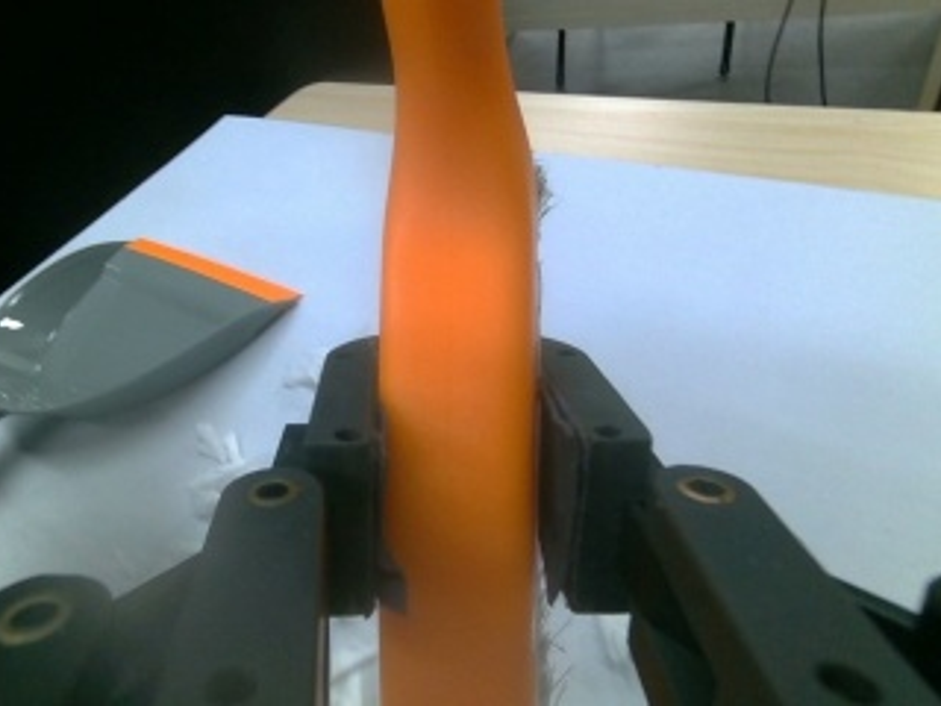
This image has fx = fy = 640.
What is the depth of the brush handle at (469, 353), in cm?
9.0
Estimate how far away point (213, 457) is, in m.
0.300
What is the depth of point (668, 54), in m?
1.752
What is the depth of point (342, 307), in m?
0.346
